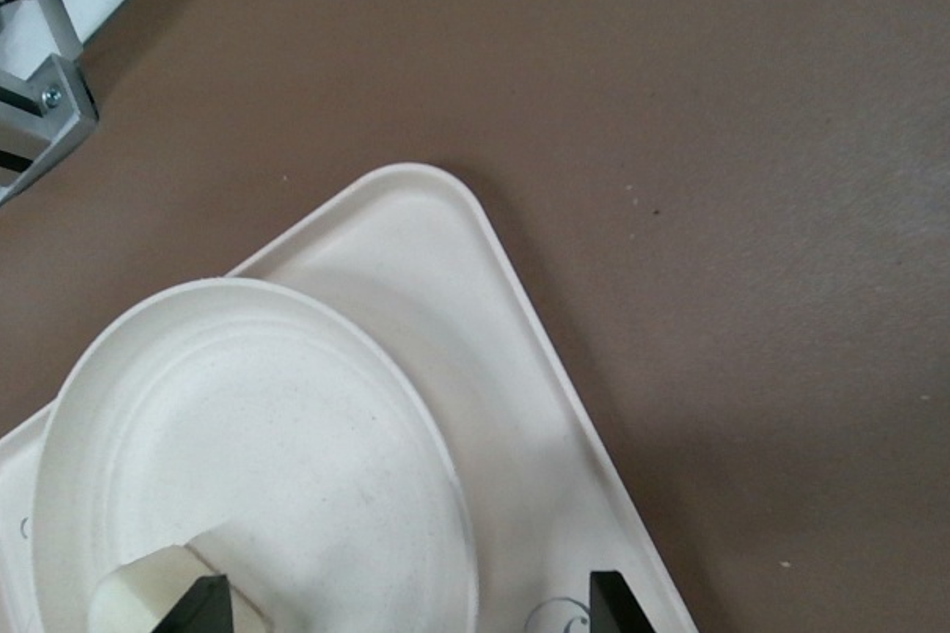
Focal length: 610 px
Still short of the plate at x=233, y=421 after the jaws advance 20 centimetres straight ahead?
A. No B. Yes
Answer: A.
What up/down adjustment of the end effector, in its own frame, centers it on the tray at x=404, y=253?
A. up 9.2 centimetres B. down 9.2 centimetres
Answer: A.
would 10 centimetres of forward travel leave the gripper short of the tray
A. No B. Yes
Answer: A.
How far sideways must you move the gripper to be aligned with the plate?
A. right 7.5 centimetres B. left 7.5 centimetres
Answer: B.
How big a vertical shift, in the gripper's frame, aims the gripper at the plate?
A. up 2.7 centimetres B. down 2.7 centimetres
Answer: A.
For alignment with the tray, what lateral step should the arm take? In centimeters, please.
Answer: left 0.6 centimetres
